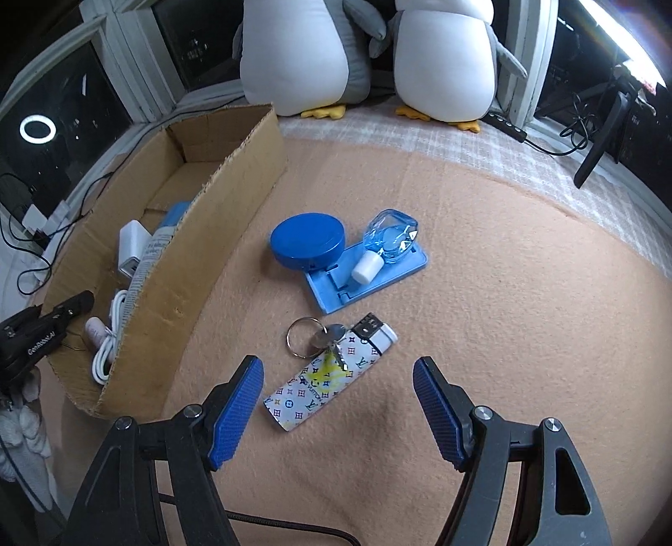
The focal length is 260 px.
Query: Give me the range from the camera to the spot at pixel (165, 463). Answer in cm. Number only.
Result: 12.1
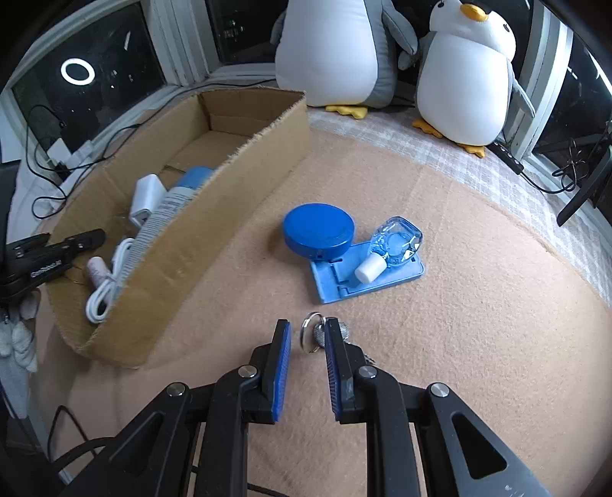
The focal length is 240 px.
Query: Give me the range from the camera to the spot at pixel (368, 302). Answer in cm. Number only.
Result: 14.8
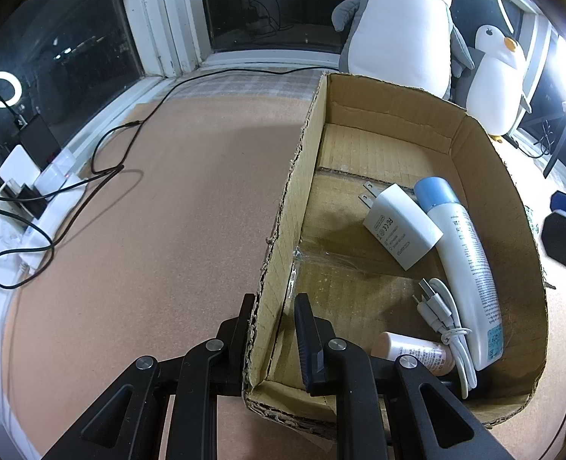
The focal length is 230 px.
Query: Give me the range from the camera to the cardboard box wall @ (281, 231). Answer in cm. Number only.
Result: 9.6
